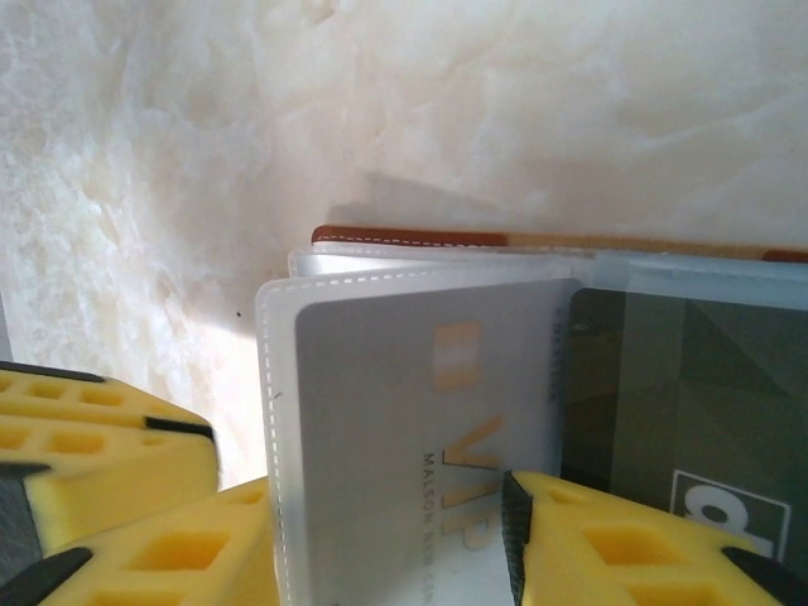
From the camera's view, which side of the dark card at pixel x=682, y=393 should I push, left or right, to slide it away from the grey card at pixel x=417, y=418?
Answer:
left
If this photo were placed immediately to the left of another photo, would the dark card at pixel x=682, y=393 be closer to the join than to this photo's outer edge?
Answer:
yes
